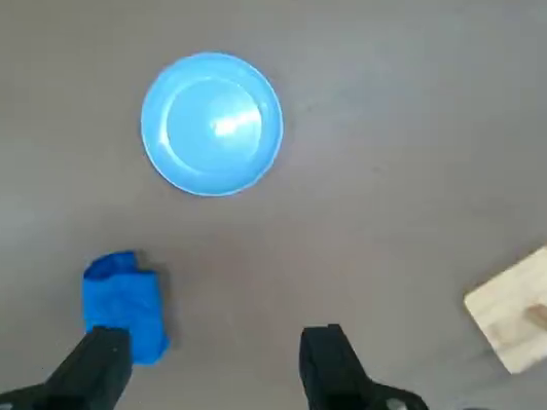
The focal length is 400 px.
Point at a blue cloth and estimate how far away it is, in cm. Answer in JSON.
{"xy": [120, 294], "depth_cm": 57.8}
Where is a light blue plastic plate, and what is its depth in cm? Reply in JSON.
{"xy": [212, 127], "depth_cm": 57.1}
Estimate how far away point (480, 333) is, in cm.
62.6
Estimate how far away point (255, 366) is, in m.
0.638
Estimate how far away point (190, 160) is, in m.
0.578
